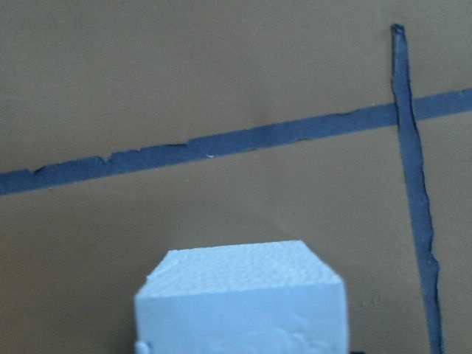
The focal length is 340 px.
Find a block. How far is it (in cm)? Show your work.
Pixel: (268, 298)
Edge pixels: (135, 297), (345, 297)
Apparent size = 345 - 135 = 210 px
Real size ~ 6.1 cm
Distance = focal length * real size / apparent size = 340 * 6.1 / 210 = 9.9 cm
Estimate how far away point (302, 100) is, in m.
0.15
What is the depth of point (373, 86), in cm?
15.1
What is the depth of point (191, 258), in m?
0.14
